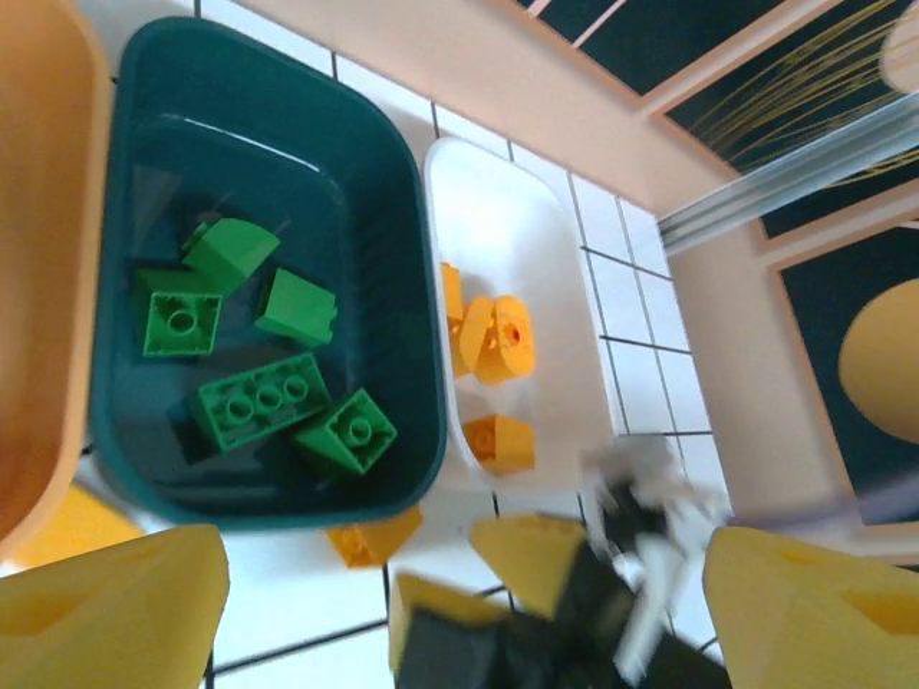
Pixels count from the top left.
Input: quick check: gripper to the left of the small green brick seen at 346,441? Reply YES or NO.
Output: NO.
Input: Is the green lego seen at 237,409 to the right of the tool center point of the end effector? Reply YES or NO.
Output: NO.
